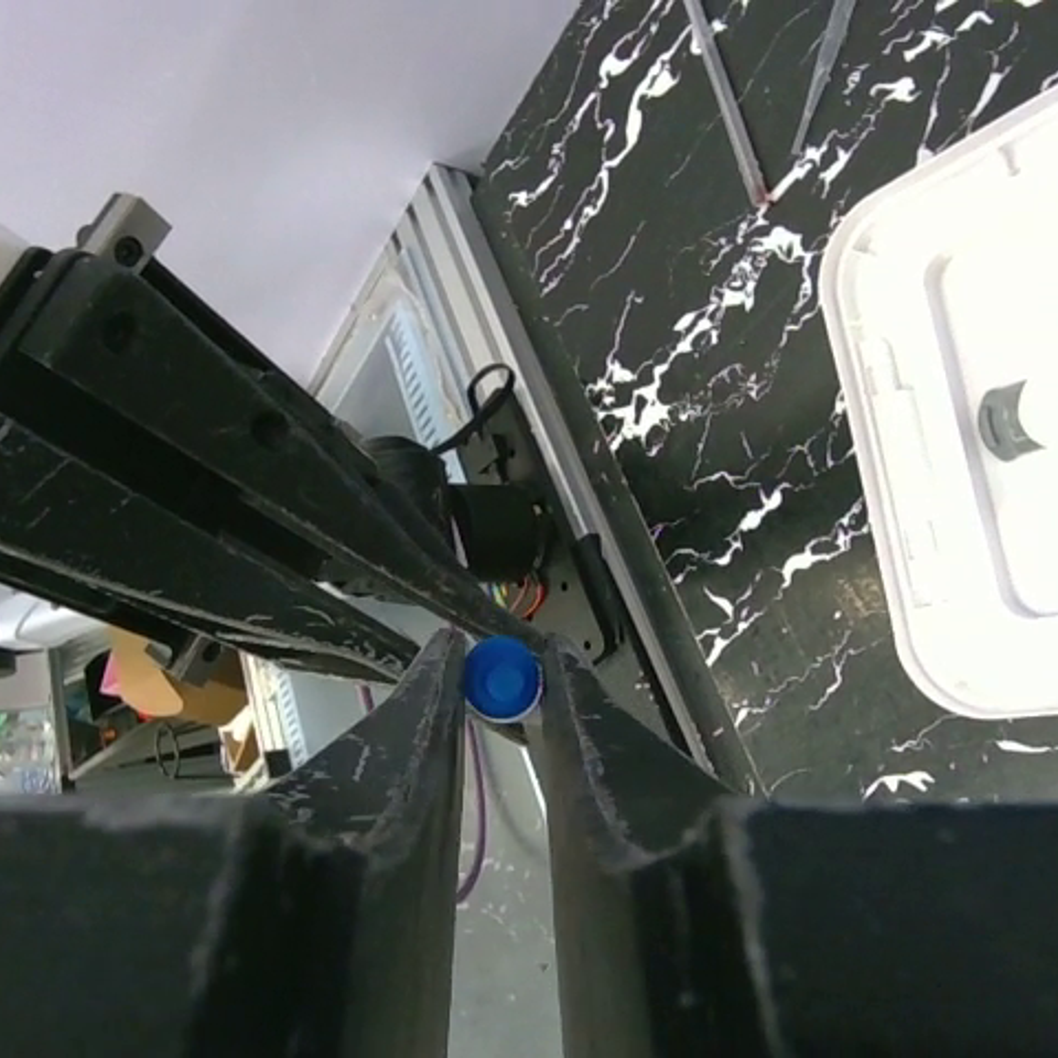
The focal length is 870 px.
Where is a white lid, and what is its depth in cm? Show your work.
Pixel: (1041, 258)
Edge pixels: (1018, 111), (1018, 715)
Apparent span = 715 - 111 = 604 px
True span: about 22.3 cm
Depth = focal length * true span / apparent span = 870 * 22.3 / 604 = 32.1 cm
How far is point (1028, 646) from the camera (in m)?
0.32
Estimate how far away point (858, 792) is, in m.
0.39
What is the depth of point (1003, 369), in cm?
33.1
